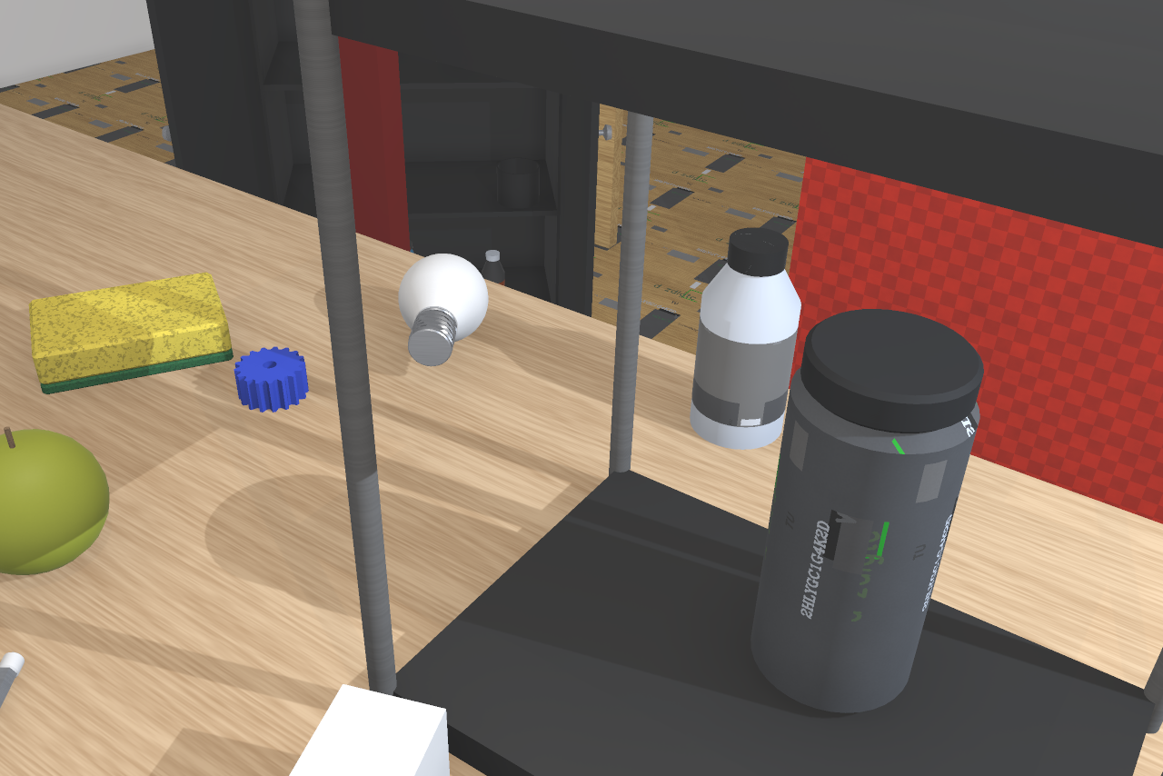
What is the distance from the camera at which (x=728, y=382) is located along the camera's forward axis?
23.38 inches

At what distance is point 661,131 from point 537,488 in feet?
10.109

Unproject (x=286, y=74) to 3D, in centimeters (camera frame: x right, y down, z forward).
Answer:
(-57.3, -61.0, 219.6)

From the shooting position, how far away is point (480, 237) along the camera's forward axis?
8.760 ft

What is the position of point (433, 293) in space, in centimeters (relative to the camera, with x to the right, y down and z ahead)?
(-8.6, -5.5, 66.0)

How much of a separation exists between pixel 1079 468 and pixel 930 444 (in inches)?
71.76

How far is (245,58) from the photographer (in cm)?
207.5

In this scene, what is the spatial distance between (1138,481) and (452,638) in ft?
5.934

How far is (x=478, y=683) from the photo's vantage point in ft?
1.481

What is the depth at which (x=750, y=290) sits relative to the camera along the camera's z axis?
0.571 m

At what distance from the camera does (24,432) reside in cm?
51.0

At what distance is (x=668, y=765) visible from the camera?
42.1 cm

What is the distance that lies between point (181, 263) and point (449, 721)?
1.507 ft

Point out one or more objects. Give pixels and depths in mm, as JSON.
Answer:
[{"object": "sponge", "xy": [127, 332], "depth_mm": 648}, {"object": "gear", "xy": [271, 379], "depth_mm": 625}]

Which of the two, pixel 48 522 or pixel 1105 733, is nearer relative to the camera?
pixel 1105 733

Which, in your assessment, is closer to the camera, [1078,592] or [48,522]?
[48,522]

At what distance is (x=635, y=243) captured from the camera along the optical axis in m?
0.497

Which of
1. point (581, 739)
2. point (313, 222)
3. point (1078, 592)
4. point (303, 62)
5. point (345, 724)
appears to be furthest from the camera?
point (313, 222)
